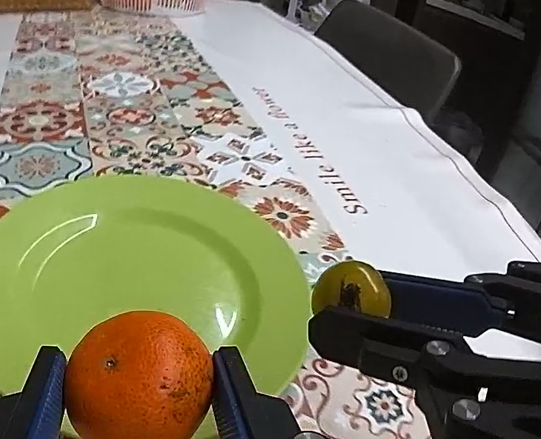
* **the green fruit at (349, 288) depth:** 16 cm
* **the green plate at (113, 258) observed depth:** 29 cm
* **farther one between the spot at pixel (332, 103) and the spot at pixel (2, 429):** the spot at pixel (332, 103)
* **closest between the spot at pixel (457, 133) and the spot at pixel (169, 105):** the spot at pixel (169, 105)
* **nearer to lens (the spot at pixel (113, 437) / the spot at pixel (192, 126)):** the spot at pixel (113, 437)
